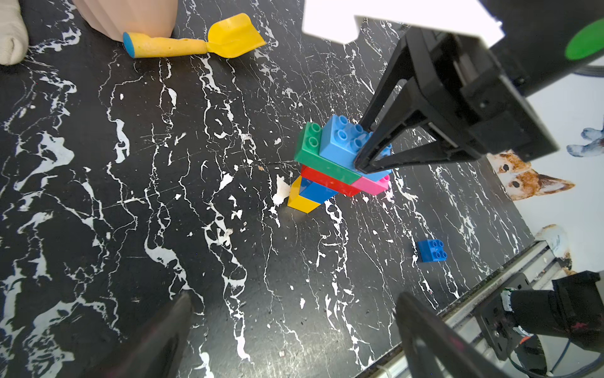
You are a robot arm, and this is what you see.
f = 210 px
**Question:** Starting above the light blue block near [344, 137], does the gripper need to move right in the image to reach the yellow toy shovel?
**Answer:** no

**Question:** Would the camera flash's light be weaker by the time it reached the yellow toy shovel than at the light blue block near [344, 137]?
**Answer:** yes

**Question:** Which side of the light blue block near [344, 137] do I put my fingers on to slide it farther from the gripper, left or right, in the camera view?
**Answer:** left

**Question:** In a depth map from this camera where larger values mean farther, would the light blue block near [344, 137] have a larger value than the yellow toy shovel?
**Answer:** no

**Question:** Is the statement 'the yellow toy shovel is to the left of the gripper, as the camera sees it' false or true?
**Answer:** true

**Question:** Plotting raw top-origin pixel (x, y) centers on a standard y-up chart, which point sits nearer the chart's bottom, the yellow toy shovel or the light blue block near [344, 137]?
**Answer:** the yellow toy shovel

